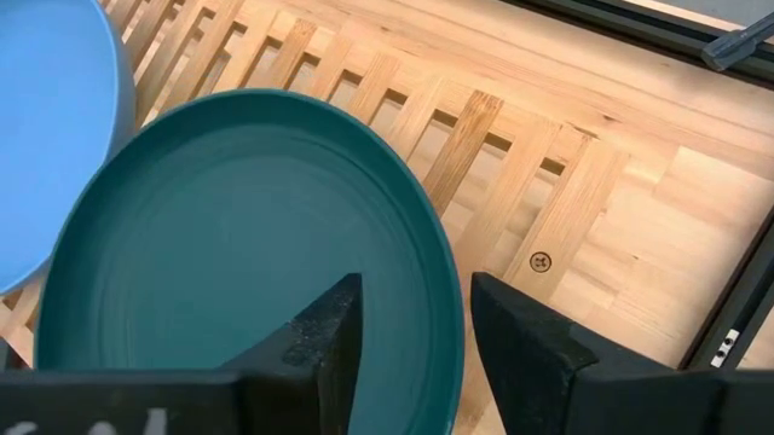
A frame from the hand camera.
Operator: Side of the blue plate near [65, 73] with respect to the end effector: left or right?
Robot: left
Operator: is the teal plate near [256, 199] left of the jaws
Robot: yes
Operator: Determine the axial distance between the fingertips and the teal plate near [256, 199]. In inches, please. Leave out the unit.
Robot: 3.0
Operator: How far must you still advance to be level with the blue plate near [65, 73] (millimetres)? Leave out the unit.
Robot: 152
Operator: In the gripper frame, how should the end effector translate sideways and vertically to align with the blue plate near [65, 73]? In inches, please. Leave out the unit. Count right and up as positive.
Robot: -7.8, 2.2
